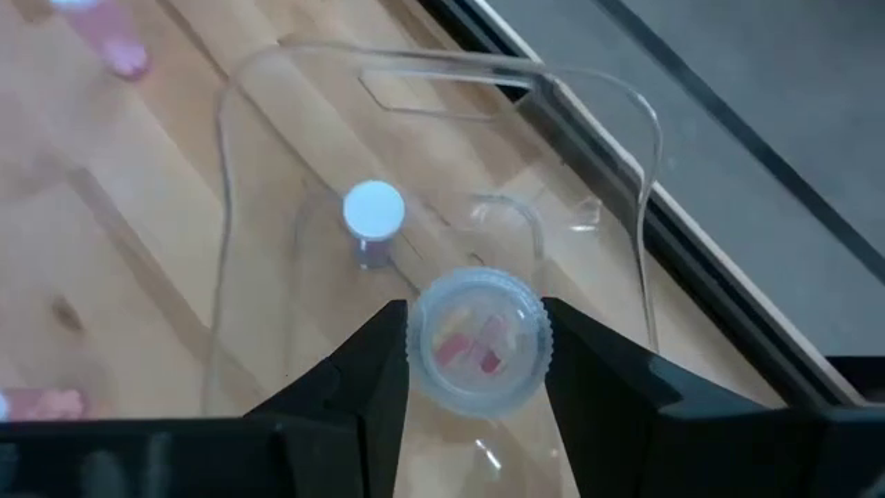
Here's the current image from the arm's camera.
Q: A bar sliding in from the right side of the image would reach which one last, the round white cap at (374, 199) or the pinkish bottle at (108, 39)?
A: the pinkish bottle
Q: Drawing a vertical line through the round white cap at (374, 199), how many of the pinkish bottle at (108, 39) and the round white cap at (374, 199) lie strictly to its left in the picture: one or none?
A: one
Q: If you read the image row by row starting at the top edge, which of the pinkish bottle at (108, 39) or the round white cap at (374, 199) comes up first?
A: the pinkish bottle
